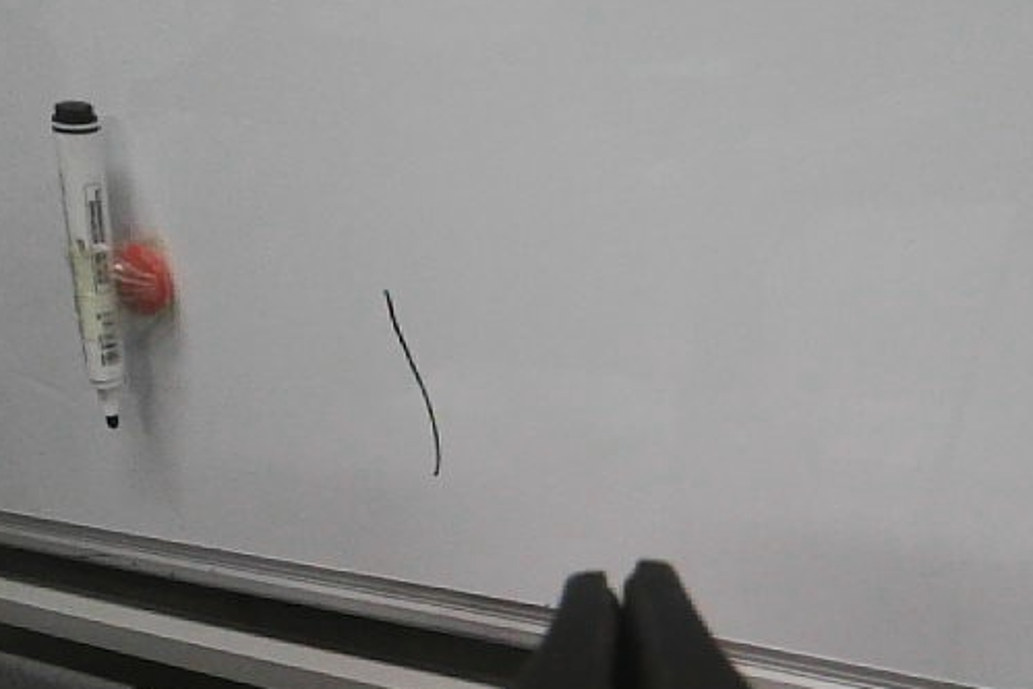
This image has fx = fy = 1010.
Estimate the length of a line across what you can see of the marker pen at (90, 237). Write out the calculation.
True span ≈ 13.7 cm
Edge pixels: (73, 102), (114, 427)
Apparent span = √((114 − 73)² + (427 − 102)²) = 328 px
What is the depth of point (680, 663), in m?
0.088
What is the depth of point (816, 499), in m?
0.338
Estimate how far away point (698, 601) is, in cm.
37.3
